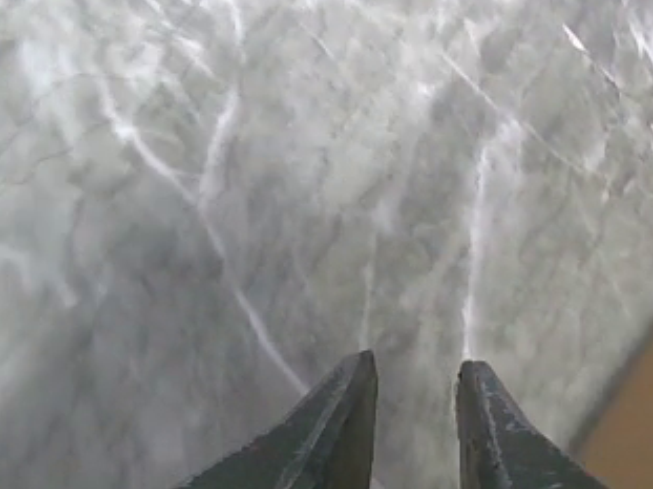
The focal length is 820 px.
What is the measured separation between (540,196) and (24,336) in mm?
134

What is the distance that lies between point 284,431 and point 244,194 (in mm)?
101

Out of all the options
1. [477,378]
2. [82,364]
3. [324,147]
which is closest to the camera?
[477,378]

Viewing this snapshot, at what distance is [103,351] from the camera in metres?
0.19

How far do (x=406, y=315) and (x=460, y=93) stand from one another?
0.06 meters

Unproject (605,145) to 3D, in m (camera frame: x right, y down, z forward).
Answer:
(0.082, -0.029, 0.235)

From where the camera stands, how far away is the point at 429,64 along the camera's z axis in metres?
0.22

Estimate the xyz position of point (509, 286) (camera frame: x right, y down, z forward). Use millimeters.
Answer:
(50, 11, 219)

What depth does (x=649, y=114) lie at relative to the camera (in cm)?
24.1

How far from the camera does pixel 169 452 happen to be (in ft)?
0.62

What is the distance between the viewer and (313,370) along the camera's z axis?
20.0 centimetres

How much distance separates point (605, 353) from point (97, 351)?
5.33 inches

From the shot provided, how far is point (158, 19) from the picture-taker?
19.9cm

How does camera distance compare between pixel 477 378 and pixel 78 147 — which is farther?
pixel 78 147

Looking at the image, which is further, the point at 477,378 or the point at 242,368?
the point at 242,368

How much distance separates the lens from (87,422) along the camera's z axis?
0.18m

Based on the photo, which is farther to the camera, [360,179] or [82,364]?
[360,179]

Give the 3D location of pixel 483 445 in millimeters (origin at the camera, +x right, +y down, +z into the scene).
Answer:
(20, 25, 100)

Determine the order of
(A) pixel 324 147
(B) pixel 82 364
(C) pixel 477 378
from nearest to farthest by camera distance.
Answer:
(C) pixel 477 378
(B) pixel 82 364
(A) pixel 324 147

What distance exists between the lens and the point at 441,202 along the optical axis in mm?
216

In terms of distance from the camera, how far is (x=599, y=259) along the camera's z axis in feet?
0.75

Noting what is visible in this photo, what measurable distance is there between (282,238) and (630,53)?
123 millimetres
